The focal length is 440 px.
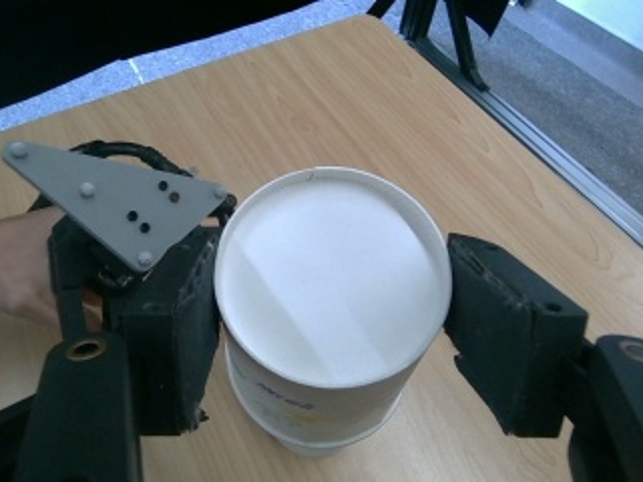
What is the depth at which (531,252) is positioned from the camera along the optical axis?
1.408ft

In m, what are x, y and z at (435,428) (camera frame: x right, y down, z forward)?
(0.086, 0.143, 0.338)

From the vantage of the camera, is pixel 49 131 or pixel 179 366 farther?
pixel 49 131

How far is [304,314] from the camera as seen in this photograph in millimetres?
87

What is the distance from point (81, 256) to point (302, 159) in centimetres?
29.6

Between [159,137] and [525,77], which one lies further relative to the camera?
[525,77]

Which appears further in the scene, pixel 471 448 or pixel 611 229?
pixel 611 229

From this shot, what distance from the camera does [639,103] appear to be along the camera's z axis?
57.86 inches

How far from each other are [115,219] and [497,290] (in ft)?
0.502

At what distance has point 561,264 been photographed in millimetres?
424

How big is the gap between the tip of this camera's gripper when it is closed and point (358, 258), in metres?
0.020

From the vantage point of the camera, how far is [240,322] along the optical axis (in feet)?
0.282

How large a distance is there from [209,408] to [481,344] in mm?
294

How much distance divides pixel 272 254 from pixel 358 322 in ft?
0.076

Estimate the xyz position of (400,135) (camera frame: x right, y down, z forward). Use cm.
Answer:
(8.9, -12.0, 50.2)

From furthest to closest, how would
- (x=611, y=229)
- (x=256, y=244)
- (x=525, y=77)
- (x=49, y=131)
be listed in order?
(x=525, y=77)
(x=49, y=131)
(x=611, y=229)
(x=256, y=244)

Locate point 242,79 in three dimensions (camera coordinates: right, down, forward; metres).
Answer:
(-0.100, -0.202, 0.540)

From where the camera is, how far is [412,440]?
0.332 metres

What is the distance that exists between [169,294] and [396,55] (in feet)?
1.905

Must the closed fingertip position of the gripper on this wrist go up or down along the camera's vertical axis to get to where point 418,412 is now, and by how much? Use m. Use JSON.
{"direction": "down", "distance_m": 0.126}

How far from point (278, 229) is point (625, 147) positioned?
1.589 metres

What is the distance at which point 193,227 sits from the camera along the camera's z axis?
0.199 meters

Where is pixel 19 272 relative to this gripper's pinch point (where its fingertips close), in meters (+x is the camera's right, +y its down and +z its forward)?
(-0.177, 0.012, 0.129)

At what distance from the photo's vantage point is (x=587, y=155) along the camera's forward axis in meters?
1.337

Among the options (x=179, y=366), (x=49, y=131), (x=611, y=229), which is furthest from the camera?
(x=49, y=131)

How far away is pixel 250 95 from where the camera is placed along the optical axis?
0.526 meters

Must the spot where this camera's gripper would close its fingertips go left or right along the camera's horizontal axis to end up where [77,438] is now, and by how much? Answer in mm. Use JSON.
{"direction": "left", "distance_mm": 29}
